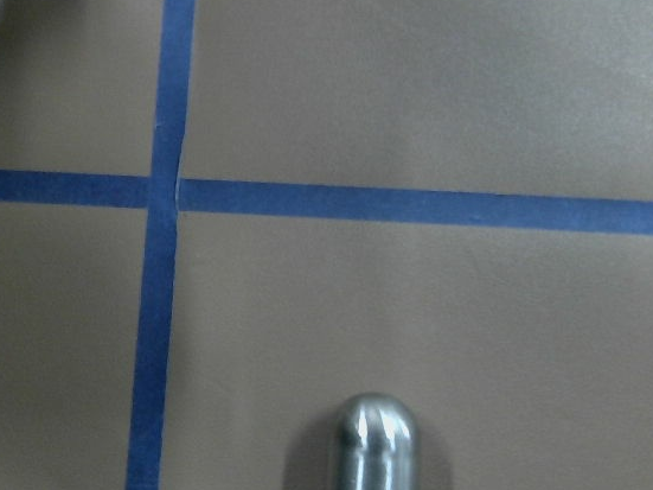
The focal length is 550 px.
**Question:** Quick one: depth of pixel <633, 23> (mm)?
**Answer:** ~166 mm

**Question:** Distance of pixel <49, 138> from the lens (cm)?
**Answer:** ~16.6 cm

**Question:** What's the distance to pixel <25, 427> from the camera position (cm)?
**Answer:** ~15.9 cm

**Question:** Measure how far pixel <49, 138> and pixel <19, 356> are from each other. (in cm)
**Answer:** ~6.6 cm

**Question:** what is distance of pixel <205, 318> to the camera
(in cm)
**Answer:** ~16.1 cm

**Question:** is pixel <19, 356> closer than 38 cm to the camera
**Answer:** yes

